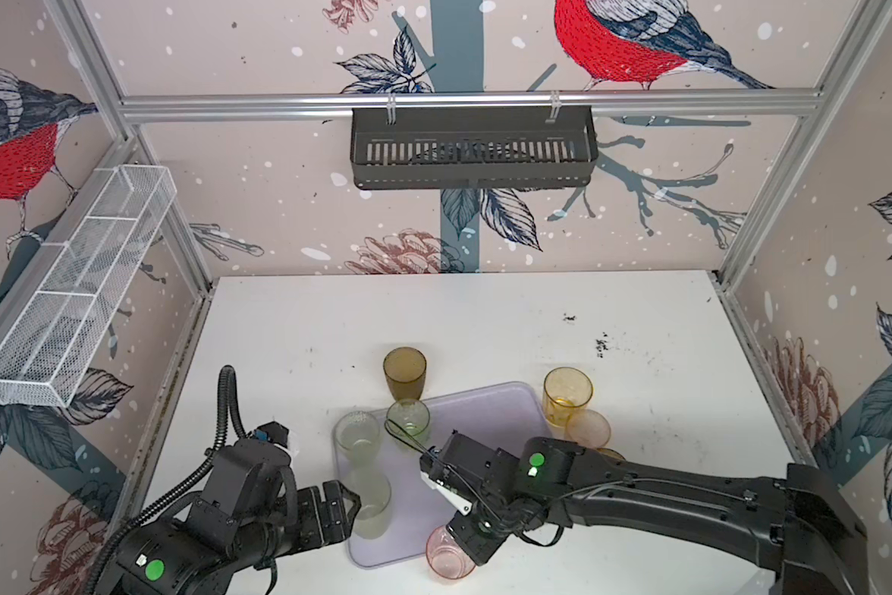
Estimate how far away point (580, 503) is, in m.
0.515
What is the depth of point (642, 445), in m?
0.968
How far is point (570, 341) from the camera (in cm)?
112.3
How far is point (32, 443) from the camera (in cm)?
77.0
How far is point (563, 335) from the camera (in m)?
1.141
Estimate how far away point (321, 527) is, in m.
0.594
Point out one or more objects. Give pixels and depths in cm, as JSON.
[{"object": "pale green textured glass", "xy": [359, 433], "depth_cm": 93.0}, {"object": "white wire mesh shelf", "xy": [55, 335], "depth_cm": 73.6}]
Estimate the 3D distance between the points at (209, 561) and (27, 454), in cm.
48.4
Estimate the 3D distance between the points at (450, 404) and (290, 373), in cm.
32.1
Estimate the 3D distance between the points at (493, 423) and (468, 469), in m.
0.396
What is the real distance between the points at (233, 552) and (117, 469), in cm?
59.9
